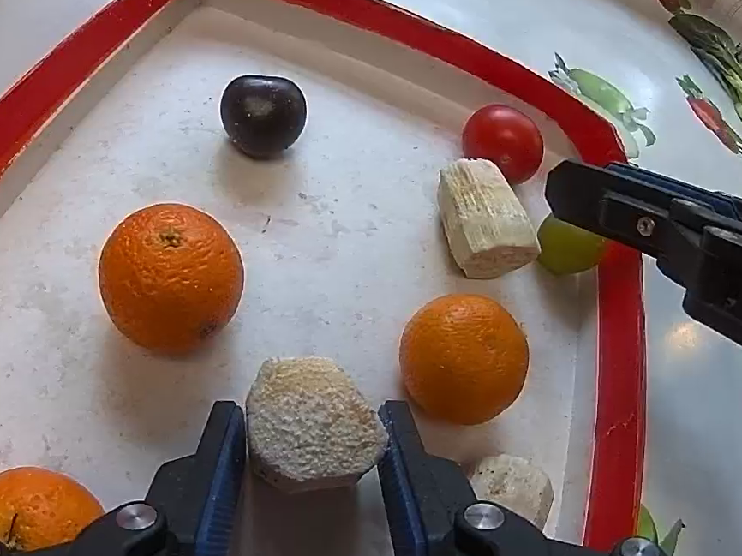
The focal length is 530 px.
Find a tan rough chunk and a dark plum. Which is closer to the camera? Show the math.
Tan rough chunk: pixel (314, 426), depth ≈ 10.4 cm
Dark plum: pixel (263, 117), depth ≈ 16.2 cm
Comparison: 10.4 < 16.2
Answer: tan rough chunk
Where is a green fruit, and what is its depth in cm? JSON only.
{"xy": [571, 246], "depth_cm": 17.4}
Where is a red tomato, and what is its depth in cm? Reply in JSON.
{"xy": [503, 143], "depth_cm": 17.8}
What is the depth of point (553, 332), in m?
0.171
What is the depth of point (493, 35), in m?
0.272
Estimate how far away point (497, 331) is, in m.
0.128
